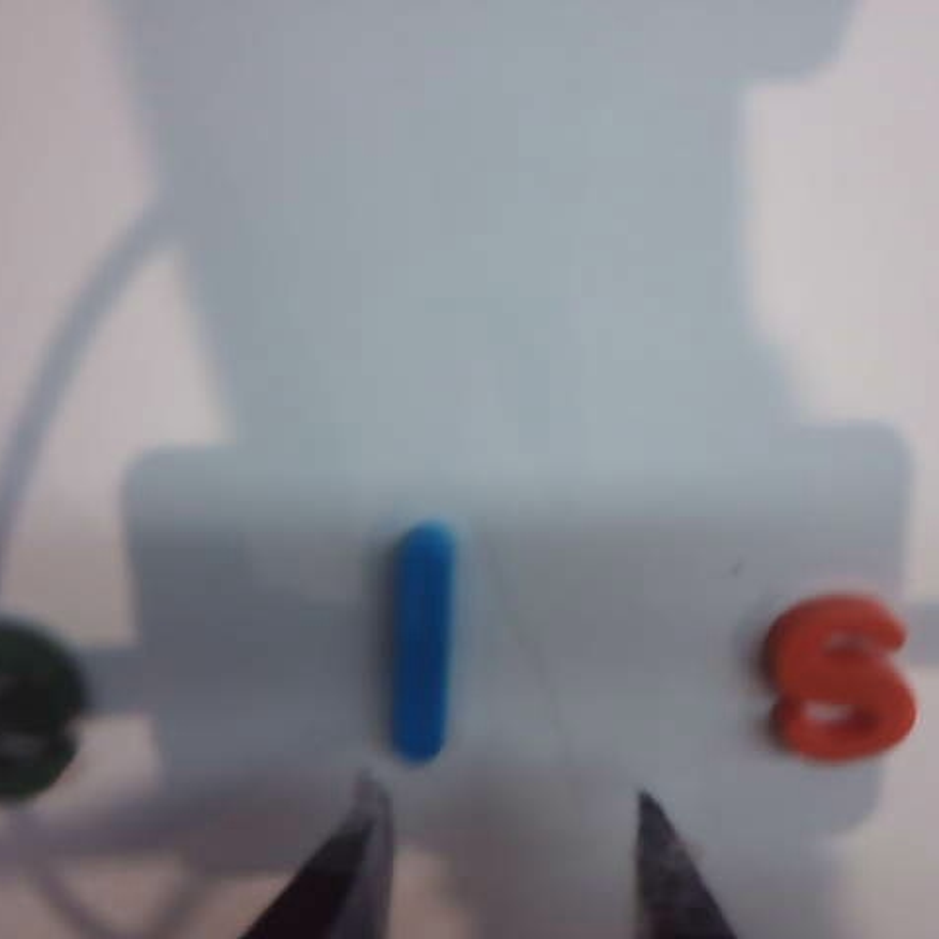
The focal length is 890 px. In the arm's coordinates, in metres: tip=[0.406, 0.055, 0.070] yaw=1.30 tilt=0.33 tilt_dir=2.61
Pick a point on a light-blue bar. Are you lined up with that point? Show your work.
Light-blue bar: pixel (419, 634)
Spot straight below the gripper: (513, 675)
Offset right in the image ~ -0.012 m
Offset up in the image ~ 0.009 m
Image right, in the arm's axes = (cos(yaw), sin(yaw)) = (cos(1.30), sin(1.30)) = (0.267, 0.964)
Image up, in the arm's axes = (-sin(yaw), cos(yaw)) = (-0.964, 0.267)
Move = offset right * image right + offset up * image up = -0.012 * (0.267, 0.964) + 0.009 * (-0.964, 0.267) = (-0.012, -0.009) m
New position = tip + move = (0.406, 0.055) + (-0.012, -0.009) = (0.394, 0.046) m
Length of the move = sqrt((-0.012)**2 + (-0.009)**2) = 0.015 m
Lined up (within 0.02 m)? 0.015 < 0.02, so yes
